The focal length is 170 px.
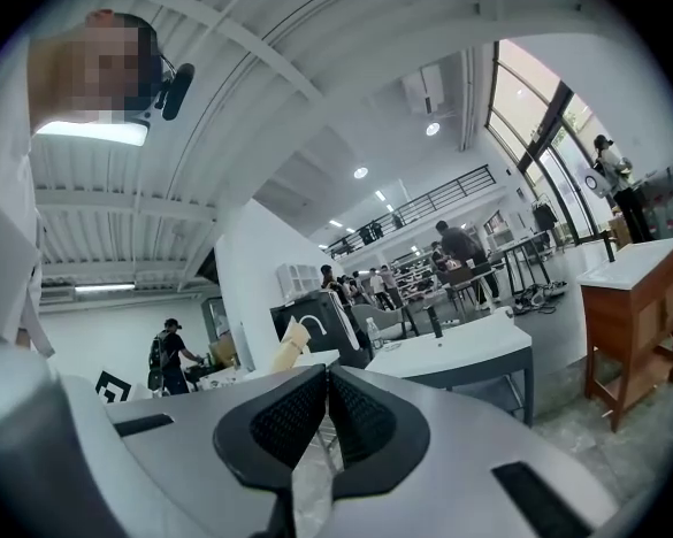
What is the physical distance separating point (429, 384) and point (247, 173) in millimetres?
2244

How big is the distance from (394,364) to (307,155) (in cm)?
605.0

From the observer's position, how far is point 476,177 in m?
4.823

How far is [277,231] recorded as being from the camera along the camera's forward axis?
3.653 meters

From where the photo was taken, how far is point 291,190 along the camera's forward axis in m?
5.927

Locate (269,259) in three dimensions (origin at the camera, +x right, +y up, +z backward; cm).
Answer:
(-126.8, 19.5, -316.7)

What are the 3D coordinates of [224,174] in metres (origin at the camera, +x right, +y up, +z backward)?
(-1.247, 1.097, -1.629)

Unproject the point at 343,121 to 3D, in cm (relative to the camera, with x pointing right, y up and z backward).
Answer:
(23.8, 427.6, -420.4)

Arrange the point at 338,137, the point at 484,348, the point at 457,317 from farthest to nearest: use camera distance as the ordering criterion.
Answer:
the point at 338,137 → the point at 457,317 → the point at 484,348

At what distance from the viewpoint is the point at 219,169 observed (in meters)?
1.538

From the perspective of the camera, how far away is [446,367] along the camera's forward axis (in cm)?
51.6

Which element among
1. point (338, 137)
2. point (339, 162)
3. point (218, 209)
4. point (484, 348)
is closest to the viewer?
point (484, 348)

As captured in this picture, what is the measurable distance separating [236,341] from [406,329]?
2078mm

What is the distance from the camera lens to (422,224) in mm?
5672

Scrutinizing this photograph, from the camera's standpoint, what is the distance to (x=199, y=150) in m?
1.221

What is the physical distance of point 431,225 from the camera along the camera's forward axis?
5577 mm

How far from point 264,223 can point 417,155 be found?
19.437ft

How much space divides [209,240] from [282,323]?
1697mm

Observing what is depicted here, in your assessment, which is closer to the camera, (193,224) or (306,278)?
(193,224)

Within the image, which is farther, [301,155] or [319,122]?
[301,155]

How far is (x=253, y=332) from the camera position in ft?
4.913

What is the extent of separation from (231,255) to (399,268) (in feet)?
18.674

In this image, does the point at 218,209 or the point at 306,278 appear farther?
the point at 306,278
